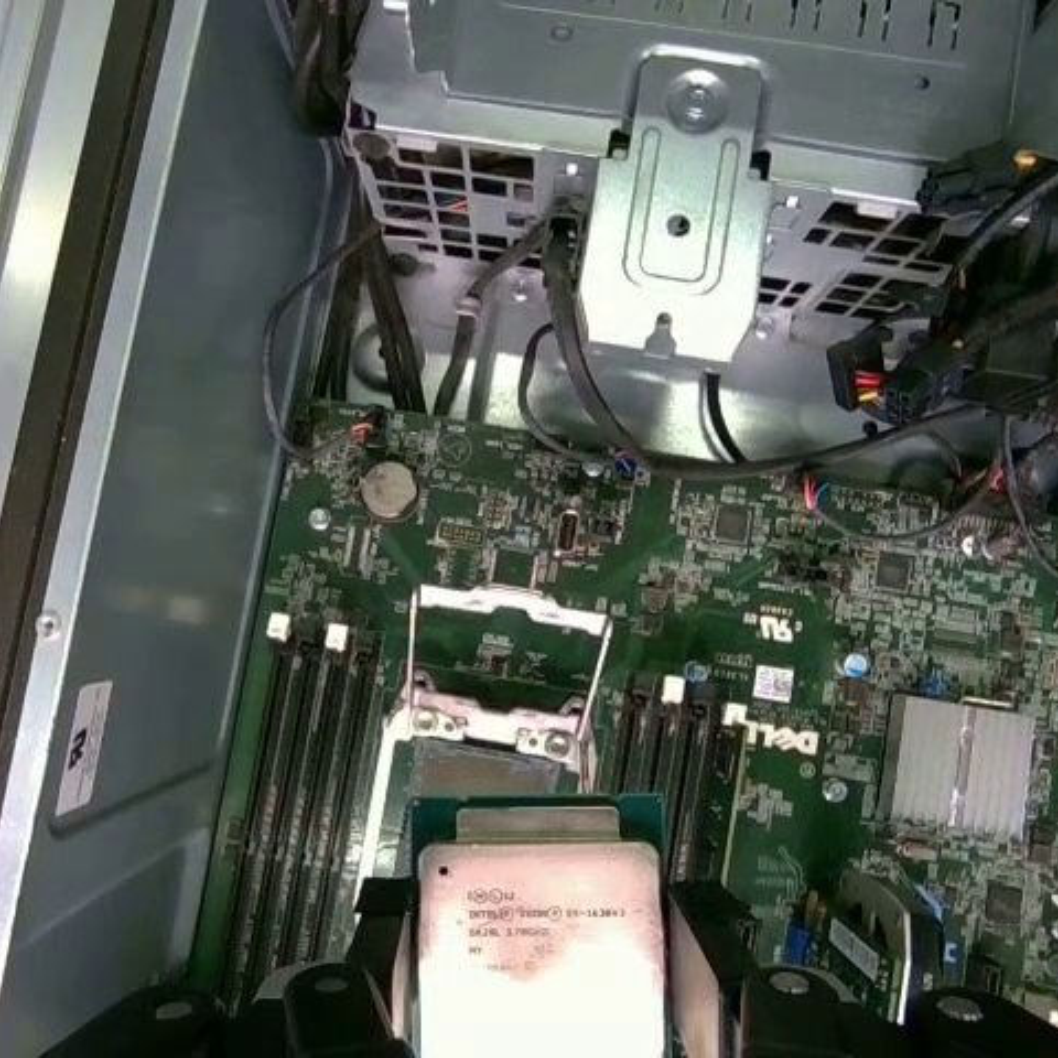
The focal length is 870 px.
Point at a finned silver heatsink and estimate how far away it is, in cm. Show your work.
Pixel: (955, 772)
Edges: (886, 756), (1027, 778)
Span in the image = sqrt((1027 - 886)^2 + (778 - 756)^2) = 143 px
Actual span: about 4.6 cm
Distance = focal length * actual span / span in the image = 870 * 4.6 / 143 = 28.0 cm
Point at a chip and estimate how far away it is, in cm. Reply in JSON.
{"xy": [730, 523], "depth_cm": 31.1}
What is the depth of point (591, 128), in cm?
24.3
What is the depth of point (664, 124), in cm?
24.0
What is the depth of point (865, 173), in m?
0.24
